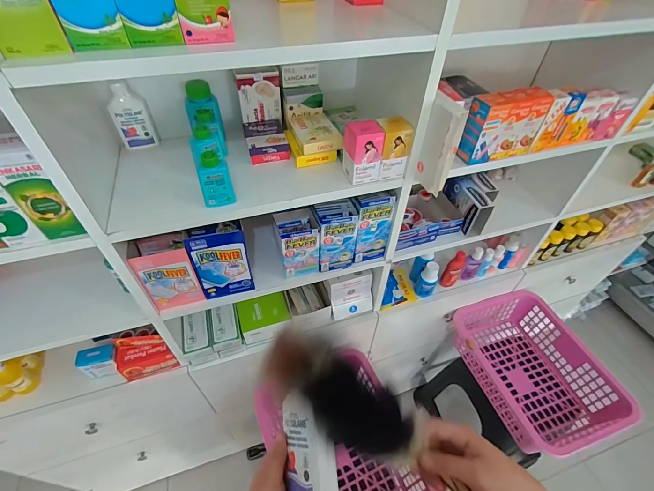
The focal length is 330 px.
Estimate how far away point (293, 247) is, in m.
0.635
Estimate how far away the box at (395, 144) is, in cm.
55.5
